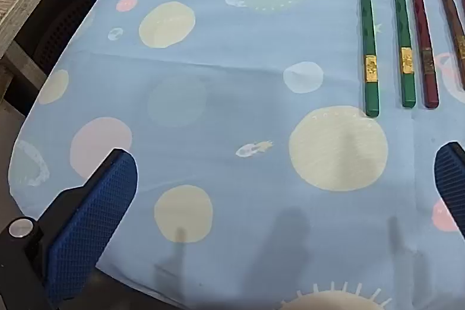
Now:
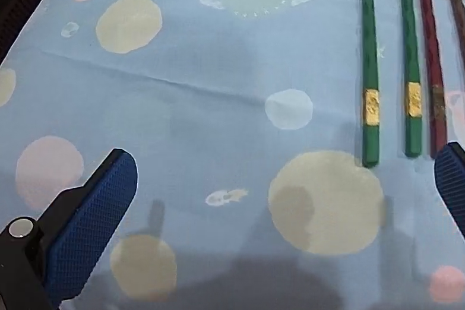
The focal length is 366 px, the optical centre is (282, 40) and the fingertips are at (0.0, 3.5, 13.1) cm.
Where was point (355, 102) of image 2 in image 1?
[358, 68]
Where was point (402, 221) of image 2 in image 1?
[403, 158]
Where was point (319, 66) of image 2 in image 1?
[327, 43]
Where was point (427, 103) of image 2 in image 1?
[419, 64]
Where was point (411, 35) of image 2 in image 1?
[402, 12]
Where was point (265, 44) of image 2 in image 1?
[282, 30]
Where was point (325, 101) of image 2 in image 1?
[333, 69]
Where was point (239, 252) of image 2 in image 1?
[265, 192]
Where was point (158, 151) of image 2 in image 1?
[196, 118]
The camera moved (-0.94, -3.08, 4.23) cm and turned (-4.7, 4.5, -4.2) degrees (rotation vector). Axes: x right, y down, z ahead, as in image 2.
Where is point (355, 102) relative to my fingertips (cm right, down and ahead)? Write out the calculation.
Match in image 1: (358, 68)
Lens distortion: small
Corrected for the turn = (358, 68) rotated by (4.7, -4.5, 4.2) degrees = (327, 42)
Shift in y = 42 - 102 = -60 px
Pixels from centre = 42 - 40 = 2 px
Depth = (focal length × move down - pixels from centre × move ahead) / shift = (366 × (-3.08) - 2 × 4.23) / (-60) = (-1127.28 - 8.46) / (-60) = -1135.74 / (-60) = 18.9 cm
Right of the camera = (x - centre x) × depth / focal length = (355 - 282) × 18.9 / 366 = 3.8 cm
Down from the camera = (y - centre y) × depth / focal length = (102 - 40) × 18.9 / 366 = 3.2 cm
From the fingertips = (right, down, depth) - fingertips = (3.8, 3.2, 18.9) - (0.0, 3.5, 13.1) = (3.8, -0.3, 5.8) cm
Would the fingertips close on that exact spot? no
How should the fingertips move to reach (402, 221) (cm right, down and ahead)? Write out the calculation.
Match in image 1: (403, 158)
Lens distortion: too large to triangulate
Estimated depth ≈ 14.8 cm
Right of the camera ≈ 5.5 cm
Down from the camera ≈ 8.3 cm
From the fingertips = (right, down, depth) - fingertips = (5.5, 8.3, 14.8) - (0.0, 3.5, 13.1) = (5.5, 4.8, 1.7) cm
Would the fingertips close on that exact spot? no
